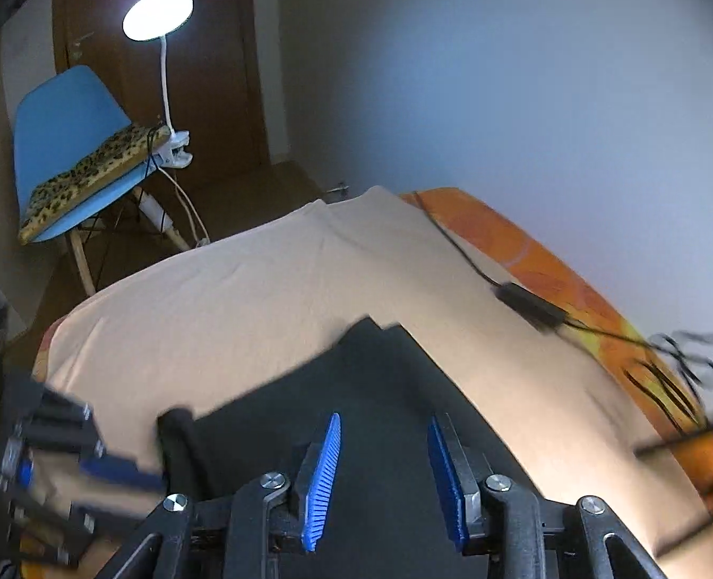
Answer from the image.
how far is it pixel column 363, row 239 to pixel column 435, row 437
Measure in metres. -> 0.279 metres
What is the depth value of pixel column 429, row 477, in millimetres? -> 165 millimetres
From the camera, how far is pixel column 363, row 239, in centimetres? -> 35.4 centimetres
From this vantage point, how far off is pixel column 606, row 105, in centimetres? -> 18.9 centimetres
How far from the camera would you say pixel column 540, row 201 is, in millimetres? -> 312 millimetres
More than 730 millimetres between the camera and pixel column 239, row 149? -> yes
